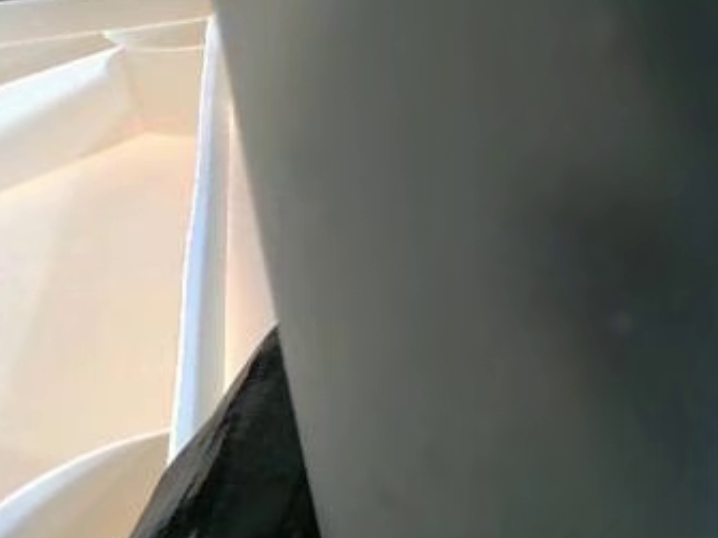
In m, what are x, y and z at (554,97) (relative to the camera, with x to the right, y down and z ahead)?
(0.010, -0.009, 0.045)

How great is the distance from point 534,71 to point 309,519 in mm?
36

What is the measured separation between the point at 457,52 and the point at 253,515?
0.036m

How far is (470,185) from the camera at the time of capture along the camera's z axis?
0.049 m

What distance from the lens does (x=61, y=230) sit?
0.244m

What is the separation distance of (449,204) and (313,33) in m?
0.013

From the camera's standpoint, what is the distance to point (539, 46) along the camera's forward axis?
0.145ft

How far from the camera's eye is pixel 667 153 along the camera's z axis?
0.149 feet

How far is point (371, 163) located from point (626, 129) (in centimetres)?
1.5

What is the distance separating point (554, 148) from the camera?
0.153 feet

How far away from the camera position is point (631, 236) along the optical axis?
48mm

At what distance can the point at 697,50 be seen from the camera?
0.043 m

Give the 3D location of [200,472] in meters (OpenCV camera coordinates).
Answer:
(-0.011, 0.015, 0.067)

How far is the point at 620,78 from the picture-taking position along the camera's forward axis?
4.4 cm

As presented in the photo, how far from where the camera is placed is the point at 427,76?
0.155 feet

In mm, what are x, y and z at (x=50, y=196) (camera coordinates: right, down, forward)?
(-86, -21, 258)

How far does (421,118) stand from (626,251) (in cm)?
1.4
